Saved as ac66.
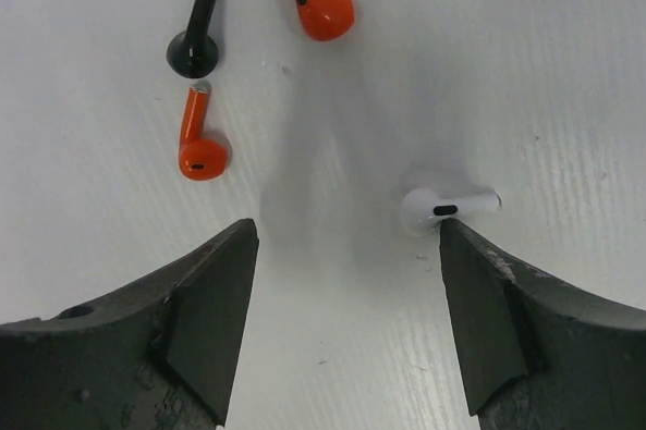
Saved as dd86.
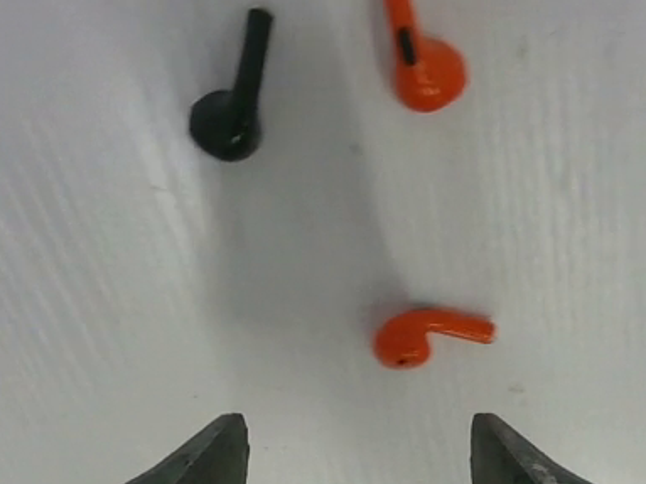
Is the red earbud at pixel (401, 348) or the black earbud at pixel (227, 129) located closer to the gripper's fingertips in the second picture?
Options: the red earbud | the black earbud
the red earbud
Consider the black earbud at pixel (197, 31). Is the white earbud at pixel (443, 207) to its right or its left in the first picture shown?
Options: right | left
right
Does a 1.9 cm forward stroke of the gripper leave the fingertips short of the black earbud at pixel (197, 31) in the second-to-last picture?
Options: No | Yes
Yes
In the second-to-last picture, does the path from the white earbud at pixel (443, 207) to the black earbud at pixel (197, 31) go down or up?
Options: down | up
up
